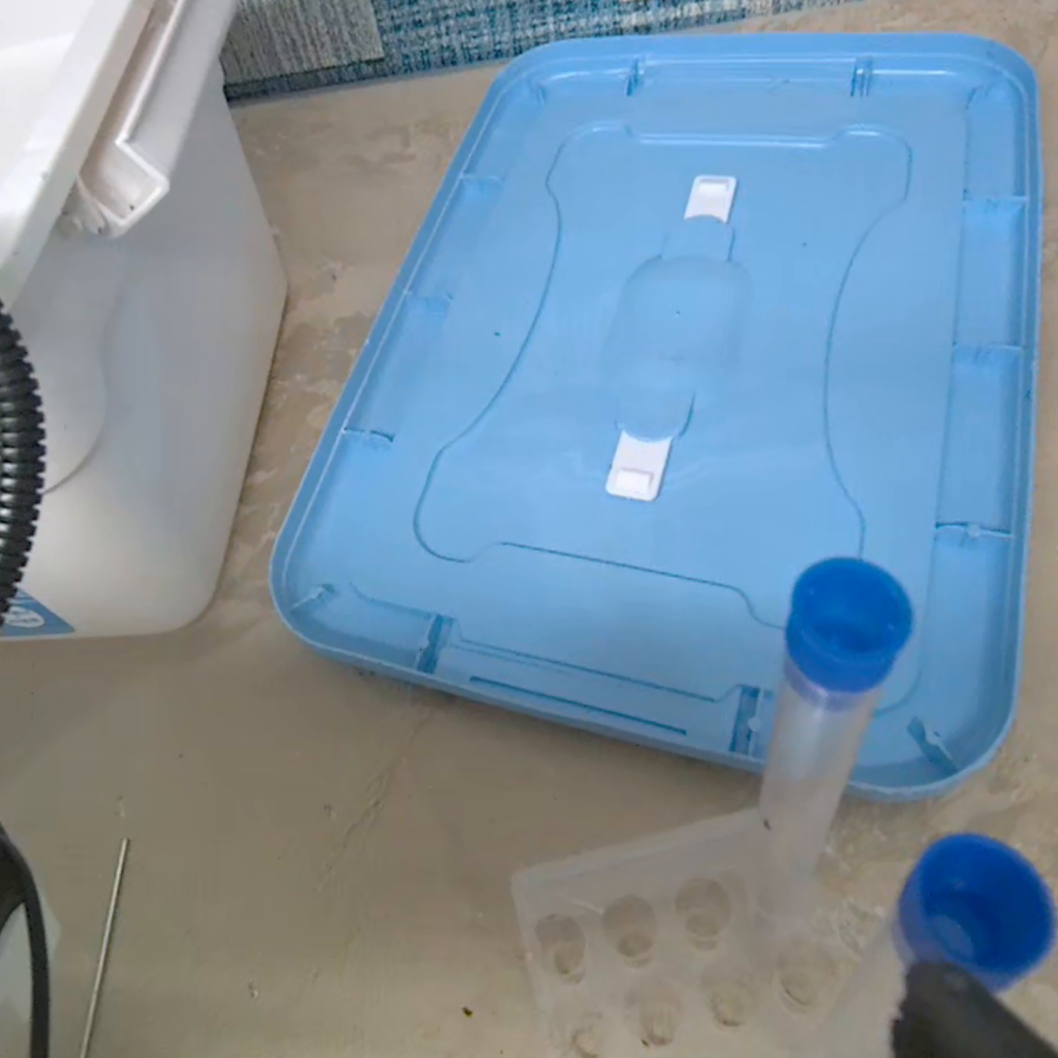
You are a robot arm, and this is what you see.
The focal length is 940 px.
Does the blue lid at x=700, y=359 come in narrower than 200 mm? (Y/N)
N.

Tell me which way the blue lid at x=700, y=359 should move sideways to be centred in the frame.
Left.

